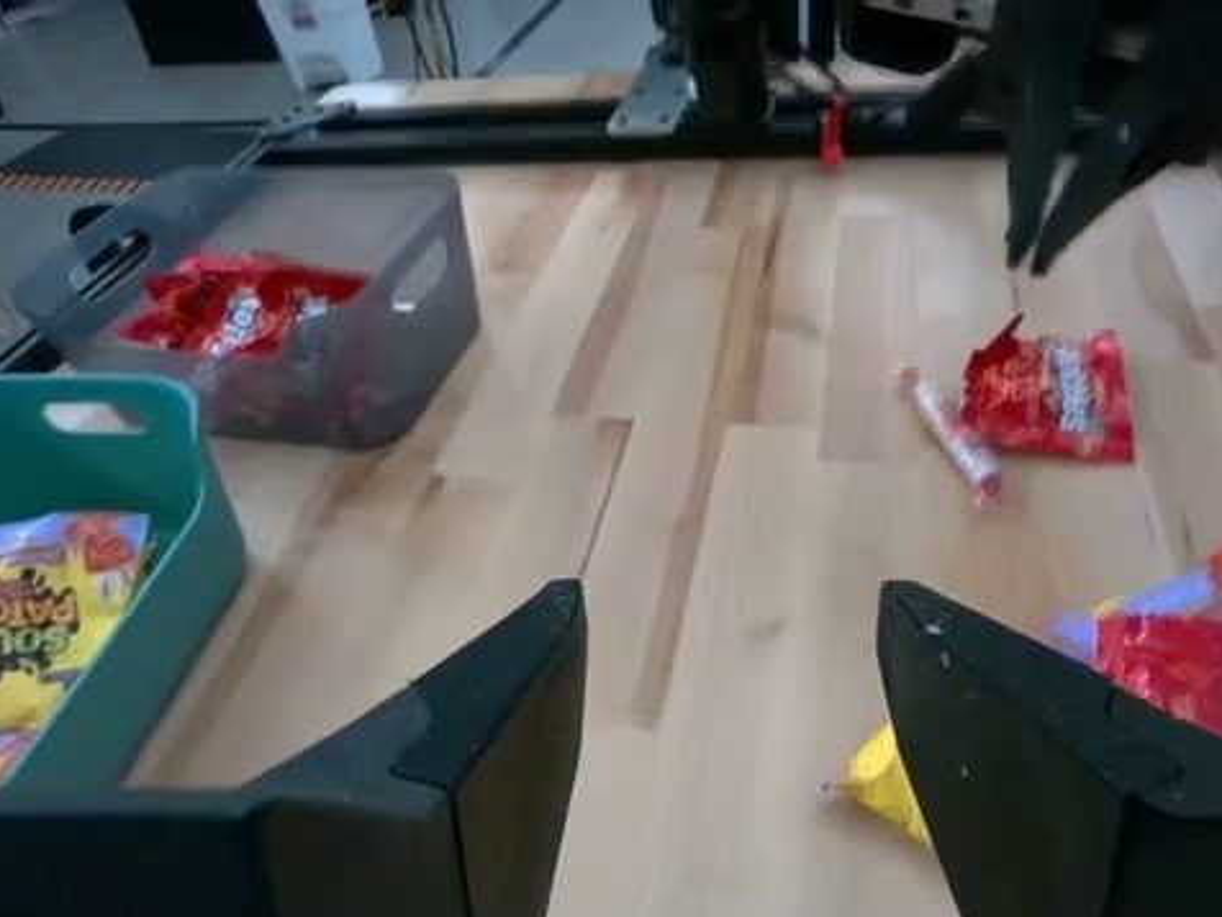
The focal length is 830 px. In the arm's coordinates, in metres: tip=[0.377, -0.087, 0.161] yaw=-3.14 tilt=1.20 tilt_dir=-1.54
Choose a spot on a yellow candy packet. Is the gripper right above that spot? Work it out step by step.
Yellow candy packet: pixel (39, 576)
Where the gripper would land: below the image
Error right in the image ≈ -0.251 m
Error up in the image ≈ 0.133 m
Image right, in the arm's axes = (cos(yaw), sin(yaw)) = (cos(-3.14), sin(-3.14)) = (-1.000, -0.002)
Image up, in the arm's axes = (-sin(yaw), cos(yaw)) = (0.002, -1.000)
Move = error right · image right + error up · image up = -0.251 · (-1.000, -0.002) + 0.133 · (0.002, -1.000) = (0.251, -0.132) m
Target = tip + move = (0.377, -0.087) + (0.251, -0.132) = (0.628, -0.219) m
Distance to move = √(0.251² + (-0.132)²) = 0.284 m
Lined up (within 0.02 m)? 0.284 ≥ 0.02, so no
